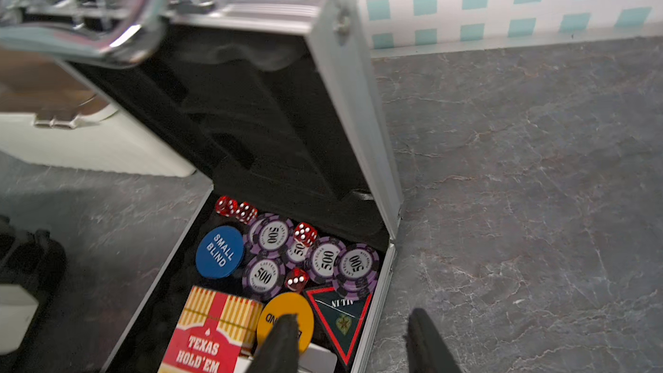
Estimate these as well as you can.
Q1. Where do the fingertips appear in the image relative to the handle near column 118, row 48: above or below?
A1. below

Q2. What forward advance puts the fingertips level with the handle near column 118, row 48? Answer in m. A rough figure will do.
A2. about 0.04 m

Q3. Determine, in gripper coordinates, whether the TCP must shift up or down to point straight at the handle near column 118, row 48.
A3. up

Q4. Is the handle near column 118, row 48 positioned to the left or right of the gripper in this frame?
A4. left

